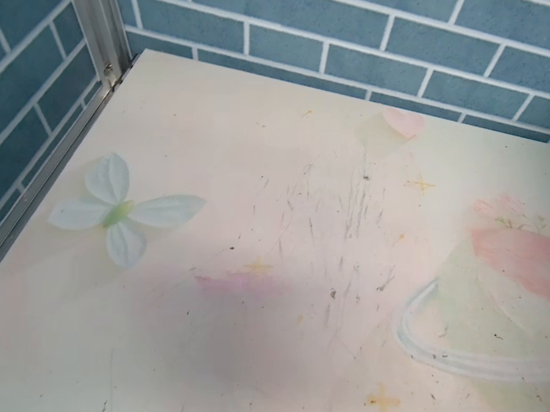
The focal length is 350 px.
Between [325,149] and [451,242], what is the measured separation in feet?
0.52

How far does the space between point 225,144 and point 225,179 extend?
0.04 metres

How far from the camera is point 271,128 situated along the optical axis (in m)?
0.40

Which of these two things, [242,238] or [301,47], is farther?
[301,47]

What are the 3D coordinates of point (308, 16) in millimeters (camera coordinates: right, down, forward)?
(39, -188, 412)

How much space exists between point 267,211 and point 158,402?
6.59 inches

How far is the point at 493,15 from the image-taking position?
36.6 centimetres

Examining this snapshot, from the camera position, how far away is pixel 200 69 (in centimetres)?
45.0

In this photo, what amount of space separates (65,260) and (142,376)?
0.361ft

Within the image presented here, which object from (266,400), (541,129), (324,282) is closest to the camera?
(266,400)

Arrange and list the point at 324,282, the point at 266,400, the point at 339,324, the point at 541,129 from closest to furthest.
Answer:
1. the point at 266,400
2. the point at 339,324
3. the point at 324,282
4. the point at 541,129

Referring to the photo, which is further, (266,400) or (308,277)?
(308,277)

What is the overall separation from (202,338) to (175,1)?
34.9 centimetres

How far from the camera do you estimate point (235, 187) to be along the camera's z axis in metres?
0.34

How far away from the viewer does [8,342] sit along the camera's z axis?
250 mm

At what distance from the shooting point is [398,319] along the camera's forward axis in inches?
10.59

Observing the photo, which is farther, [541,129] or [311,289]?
[541,129]

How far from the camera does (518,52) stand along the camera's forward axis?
0.38 meters

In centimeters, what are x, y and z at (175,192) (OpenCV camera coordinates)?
(-8.8, -0.9, 33.7)

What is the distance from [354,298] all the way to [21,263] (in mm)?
255

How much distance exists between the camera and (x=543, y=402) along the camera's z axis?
9.17 inches

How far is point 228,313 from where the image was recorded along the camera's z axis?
0.874 ft

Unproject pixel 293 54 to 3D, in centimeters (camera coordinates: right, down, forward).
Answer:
(2.5, -16.4, 44.4)
